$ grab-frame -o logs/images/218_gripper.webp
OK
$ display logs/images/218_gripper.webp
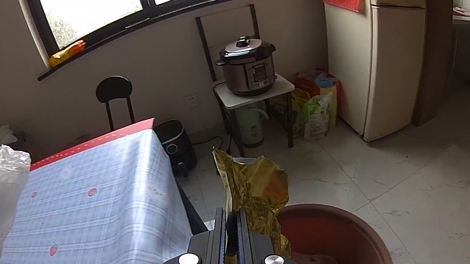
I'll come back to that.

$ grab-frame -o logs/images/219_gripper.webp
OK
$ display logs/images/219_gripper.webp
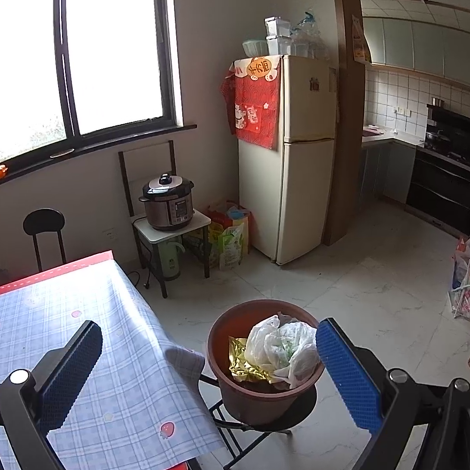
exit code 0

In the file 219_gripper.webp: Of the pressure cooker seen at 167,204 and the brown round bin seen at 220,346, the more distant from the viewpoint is the pressure cooker.
